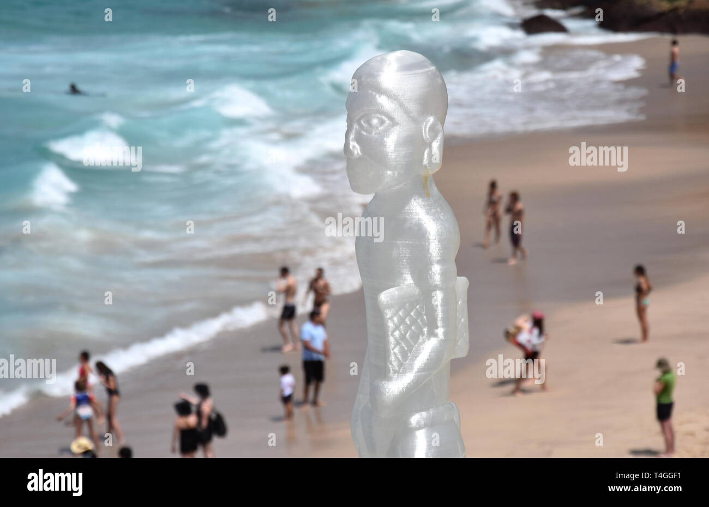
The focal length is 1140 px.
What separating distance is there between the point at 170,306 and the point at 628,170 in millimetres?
12123

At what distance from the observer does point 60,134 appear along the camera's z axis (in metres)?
38.1

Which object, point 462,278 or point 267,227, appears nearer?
point 462,278

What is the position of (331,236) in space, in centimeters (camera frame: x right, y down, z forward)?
(-47, -35, 2336)

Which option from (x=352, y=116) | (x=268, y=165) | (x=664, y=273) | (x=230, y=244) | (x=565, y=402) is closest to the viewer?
(x=352, y=116)

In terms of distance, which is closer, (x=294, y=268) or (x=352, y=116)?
(x=352, y=116)

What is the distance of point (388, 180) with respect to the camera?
236 inches

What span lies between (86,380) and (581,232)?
1163 cm

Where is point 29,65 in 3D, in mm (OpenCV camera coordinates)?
(-15370, -8931, 54031)

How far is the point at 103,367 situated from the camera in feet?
47.2

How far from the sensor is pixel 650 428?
13164 millimetres

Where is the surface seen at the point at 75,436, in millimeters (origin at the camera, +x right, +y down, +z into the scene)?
(-3652, 2399, 14945)

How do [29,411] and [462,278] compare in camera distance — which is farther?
[29,411]

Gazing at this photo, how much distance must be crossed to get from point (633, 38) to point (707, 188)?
955 inches

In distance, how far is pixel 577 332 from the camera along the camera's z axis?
55.9ft

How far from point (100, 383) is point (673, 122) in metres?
20.2

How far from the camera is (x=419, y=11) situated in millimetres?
68000

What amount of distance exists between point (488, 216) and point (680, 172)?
694 cm

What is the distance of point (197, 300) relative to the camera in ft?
66.4

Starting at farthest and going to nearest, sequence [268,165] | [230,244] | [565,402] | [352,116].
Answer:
1. [268,165]
2. [230,244]
3. [565,402]
4. [352,116]

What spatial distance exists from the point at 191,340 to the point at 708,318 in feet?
26.1

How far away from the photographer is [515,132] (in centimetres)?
3234

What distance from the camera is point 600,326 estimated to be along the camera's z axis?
17188 millimetres
